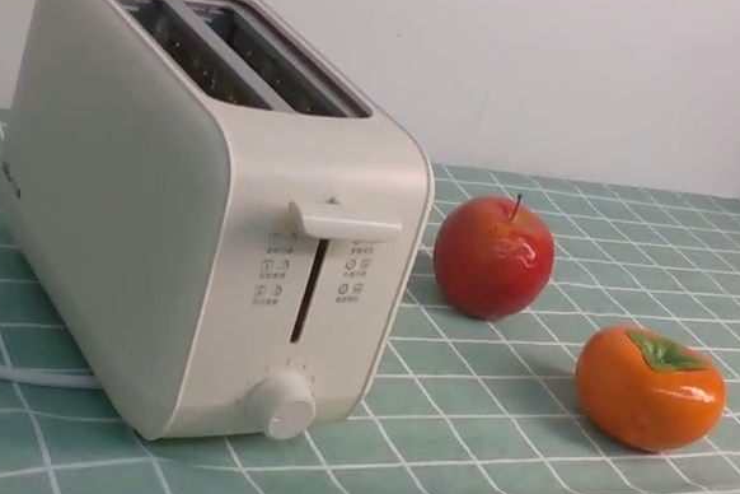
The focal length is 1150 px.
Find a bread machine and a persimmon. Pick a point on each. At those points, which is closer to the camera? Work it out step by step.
Bread machine: pixel (218, 185), depth ≈ 45.4 cm
Persimmon: pixel (646, 382), depth ≈ 64.2 cm
Compare the depths: 45.4 < 64.2
Answer: bread machine
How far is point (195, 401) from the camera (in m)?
0.51
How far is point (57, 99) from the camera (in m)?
0.54
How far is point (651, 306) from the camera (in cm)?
90.2
